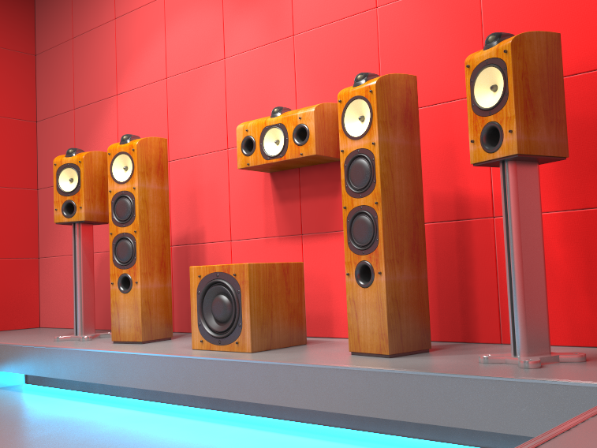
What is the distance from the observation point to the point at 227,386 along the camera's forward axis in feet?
8.58

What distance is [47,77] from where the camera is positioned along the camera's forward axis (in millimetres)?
5038

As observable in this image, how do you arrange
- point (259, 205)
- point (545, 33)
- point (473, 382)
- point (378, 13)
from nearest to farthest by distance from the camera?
point (473, 382)
point (545, 33)
point (378, 13)
point (259, 205)

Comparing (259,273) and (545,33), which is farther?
(259,273)

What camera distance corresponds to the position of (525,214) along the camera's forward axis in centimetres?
222

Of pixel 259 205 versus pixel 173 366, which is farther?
pixel 259 205

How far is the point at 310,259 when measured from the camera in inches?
134

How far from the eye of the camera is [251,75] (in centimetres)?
369

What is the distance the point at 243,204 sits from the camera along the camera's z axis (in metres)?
3.71

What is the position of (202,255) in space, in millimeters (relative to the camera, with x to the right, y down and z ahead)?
(-538, 179, 3904)

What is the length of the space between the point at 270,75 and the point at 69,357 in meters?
1.72

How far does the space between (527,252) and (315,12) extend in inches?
69.6

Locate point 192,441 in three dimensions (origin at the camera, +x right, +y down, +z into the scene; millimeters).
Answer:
(-363, 745, 2392)

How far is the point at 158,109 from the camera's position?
4.20 meters

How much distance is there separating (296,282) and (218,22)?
167 centimetres

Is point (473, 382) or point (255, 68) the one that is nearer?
point (473, 382)

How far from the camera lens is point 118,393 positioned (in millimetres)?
3391

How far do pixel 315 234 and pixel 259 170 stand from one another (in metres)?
0.44

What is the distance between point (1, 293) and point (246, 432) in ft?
9.82

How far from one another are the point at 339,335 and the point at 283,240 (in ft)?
1.87

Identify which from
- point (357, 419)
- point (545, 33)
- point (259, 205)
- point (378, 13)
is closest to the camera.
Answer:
point (545, 33)

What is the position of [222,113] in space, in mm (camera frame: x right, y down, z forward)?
(-415, -602, 3827)

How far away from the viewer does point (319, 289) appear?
3355 millimetres
